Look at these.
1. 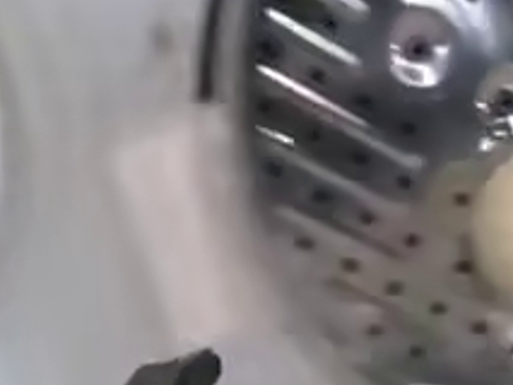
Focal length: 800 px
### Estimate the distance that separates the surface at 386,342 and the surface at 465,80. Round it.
They're about 5 inches apart.

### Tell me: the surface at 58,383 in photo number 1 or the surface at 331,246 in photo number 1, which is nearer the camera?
The surface at 331,246 in photo number 1, it seems.

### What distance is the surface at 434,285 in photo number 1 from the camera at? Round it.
That's 14 inches.

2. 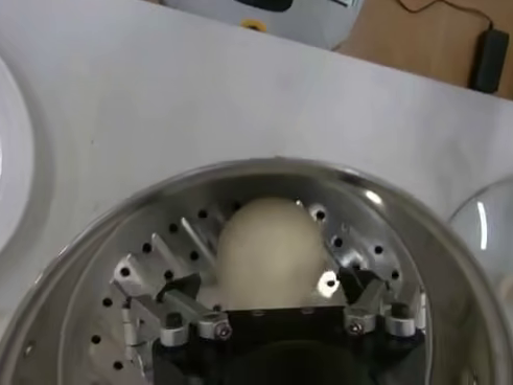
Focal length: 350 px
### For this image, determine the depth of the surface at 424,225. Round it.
Approximately 7 inches.

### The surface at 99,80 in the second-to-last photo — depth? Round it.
Depth: 19 inches.

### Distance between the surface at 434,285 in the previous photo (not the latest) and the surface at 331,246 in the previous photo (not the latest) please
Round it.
2 inches or so.

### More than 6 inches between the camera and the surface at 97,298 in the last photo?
yes

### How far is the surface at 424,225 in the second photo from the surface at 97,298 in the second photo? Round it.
Around 8 inches, point to point.

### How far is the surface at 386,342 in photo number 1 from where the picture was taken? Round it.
About 14 inches from the camera.

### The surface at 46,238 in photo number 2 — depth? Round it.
Somewhere near 15 inches.

